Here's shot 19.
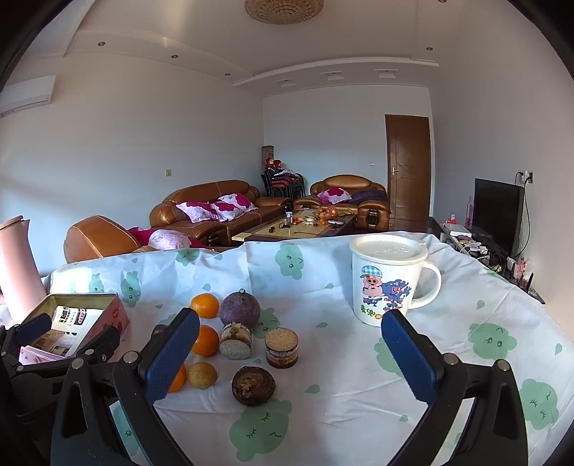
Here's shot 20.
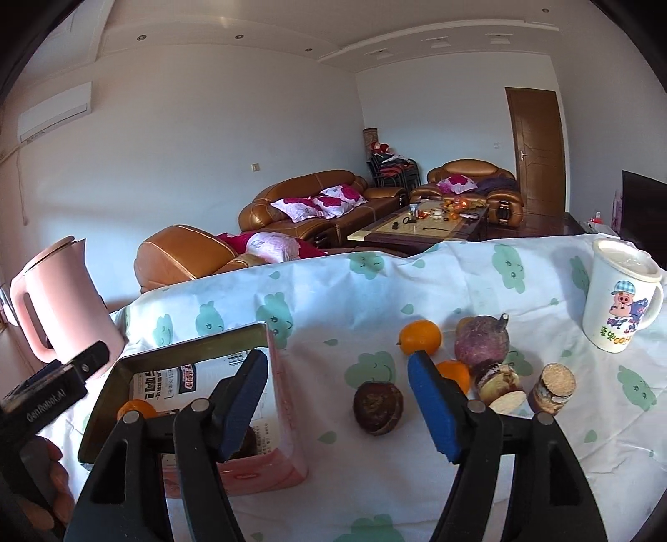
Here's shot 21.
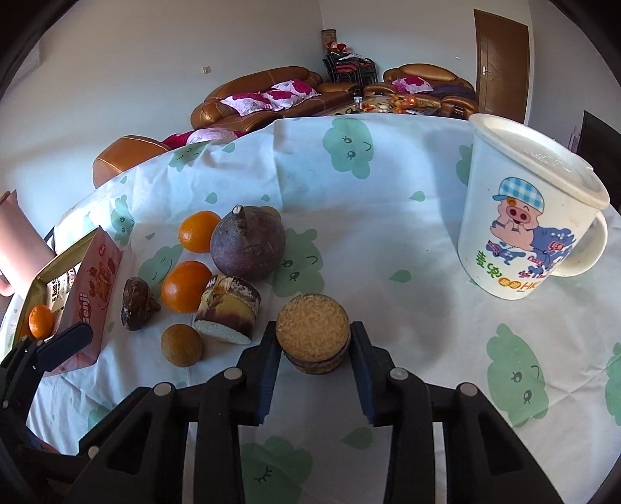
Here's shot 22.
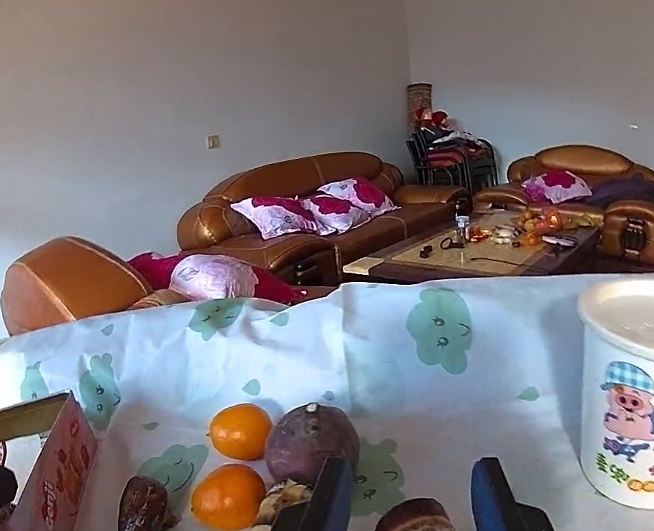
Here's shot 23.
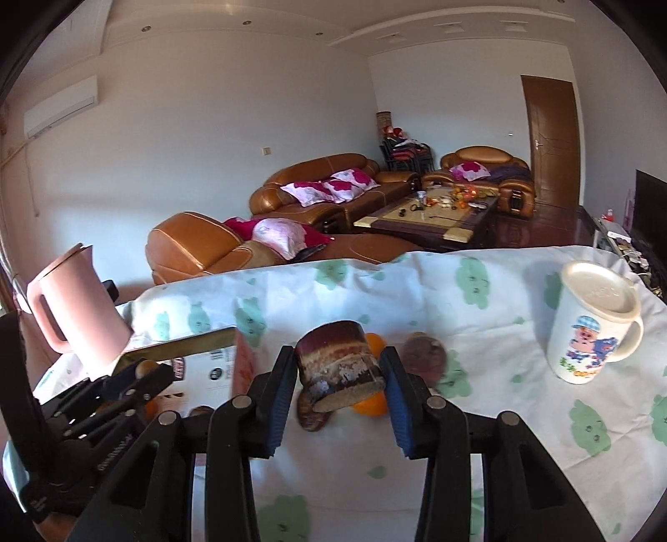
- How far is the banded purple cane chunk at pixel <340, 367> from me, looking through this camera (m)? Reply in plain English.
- 0.11 m from the camera.
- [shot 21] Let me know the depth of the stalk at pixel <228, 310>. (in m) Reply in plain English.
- I'd estimate 0.11 m.
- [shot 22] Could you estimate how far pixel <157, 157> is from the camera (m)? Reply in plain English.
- About 2.63 m from the camera.
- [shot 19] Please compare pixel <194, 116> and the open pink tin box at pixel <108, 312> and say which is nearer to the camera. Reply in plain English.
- Pretty sure it's the open pink tin box at pixel <108, 312>.
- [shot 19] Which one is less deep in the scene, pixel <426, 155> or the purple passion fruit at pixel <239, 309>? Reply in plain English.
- the purple passion fruit at pixel <239, 309>
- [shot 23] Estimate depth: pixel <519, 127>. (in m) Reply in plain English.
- 2.52 m, roughly.
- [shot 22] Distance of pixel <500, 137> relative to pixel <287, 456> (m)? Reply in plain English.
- That's roughly 4.40 m.
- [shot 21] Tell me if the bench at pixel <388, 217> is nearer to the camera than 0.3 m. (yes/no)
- Yes
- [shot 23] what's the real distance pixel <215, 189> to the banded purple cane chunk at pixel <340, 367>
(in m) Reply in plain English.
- approx 2.68 m
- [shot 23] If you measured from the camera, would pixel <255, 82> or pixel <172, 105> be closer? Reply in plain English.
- That's pixel <172, 105>.
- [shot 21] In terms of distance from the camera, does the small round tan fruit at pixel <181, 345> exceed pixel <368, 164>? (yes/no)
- No
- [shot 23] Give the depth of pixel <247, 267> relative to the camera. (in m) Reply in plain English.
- 1.07 m.
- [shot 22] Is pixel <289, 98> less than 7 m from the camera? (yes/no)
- Yes
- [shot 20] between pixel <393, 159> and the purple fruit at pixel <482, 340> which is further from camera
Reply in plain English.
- Farther: pixel <393, 159>
